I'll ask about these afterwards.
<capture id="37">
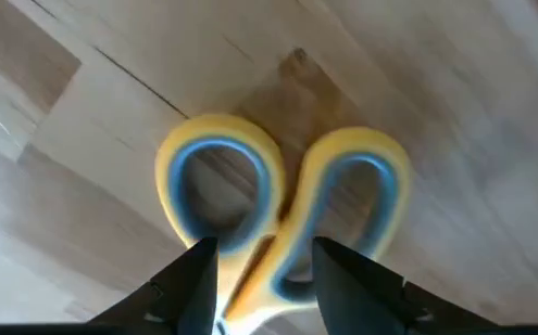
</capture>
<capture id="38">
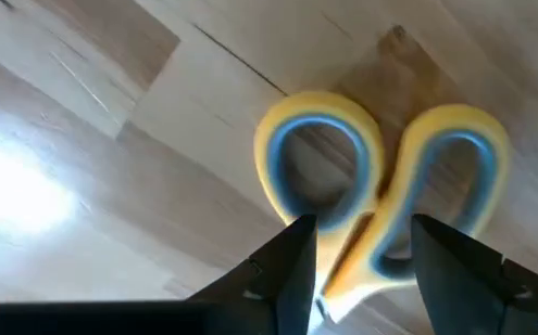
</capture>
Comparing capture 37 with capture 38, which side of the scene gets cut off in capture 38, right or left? right
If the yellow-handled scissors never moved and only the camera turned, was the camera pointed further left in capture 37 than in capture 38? no
